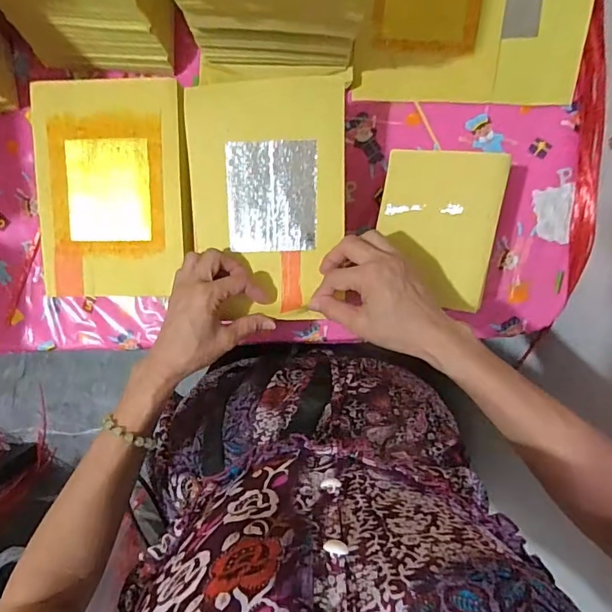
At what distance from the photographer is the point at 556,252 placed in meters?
0.59

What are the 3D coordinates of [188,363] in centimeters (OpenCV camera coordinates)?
(-10.9, 5.3, 40.8)

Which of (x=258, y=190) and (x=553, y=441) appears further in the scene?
(x=258, y=190)

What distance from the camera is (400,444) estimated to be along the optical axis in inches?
15.72

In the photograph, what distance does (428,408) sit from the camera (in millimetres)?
464

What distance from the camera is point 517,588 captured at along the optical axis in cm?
20.0

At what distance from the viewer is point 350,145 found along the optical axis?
581 millimetres

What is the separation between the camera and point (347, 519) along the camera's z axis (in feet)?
0.84

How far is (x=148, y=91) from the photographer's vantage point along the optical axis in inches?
19.23

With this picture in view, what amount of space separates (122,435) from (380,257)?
274mm

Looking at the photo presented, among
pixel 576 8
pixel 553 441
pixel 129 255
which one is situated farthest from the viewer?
pixel 576 8

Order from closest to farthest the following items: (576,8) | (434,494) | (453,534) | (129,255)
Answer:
(453,534) → (434,494) → (129,255) → (576,8)

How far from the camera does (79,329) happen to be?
0.59m

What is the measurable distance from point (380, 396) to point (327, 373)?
0.193 feet

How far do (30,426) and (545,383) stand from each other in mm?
1424

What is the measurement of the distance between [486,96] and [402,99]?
96mm

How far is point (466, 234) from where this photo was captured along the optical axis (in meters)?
0.50

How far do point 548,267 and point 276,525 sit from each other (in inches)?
19.46

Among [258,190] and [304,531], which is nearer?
[304,531]

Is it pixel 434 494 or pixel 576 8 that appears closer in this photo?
pixel 434 494

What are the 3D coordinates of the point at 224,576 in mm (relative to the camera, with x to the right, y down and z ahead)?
(-39, 128, 202)

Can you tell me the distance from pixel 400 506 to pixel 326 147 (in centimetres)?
34.4

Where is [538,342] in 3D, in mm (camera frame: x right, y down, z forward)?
(336, 56, 693)
